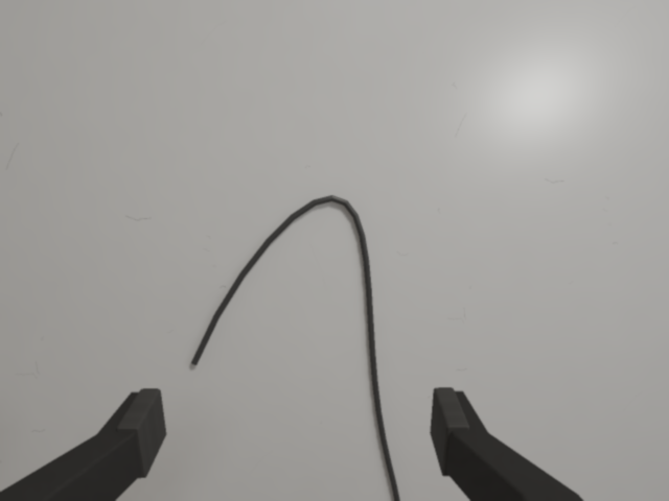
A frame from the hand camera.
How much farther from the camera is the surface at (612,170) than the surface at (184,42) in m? Just about 0.040 meters.
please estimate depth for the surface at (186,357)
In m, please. 0.245 meters or so.
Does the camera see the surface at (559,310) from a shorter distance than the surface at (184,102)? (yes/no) no
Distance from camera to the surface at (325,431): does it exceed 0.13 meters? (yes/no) yes
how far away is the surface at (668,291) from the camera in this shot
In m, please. 0.282 meters.
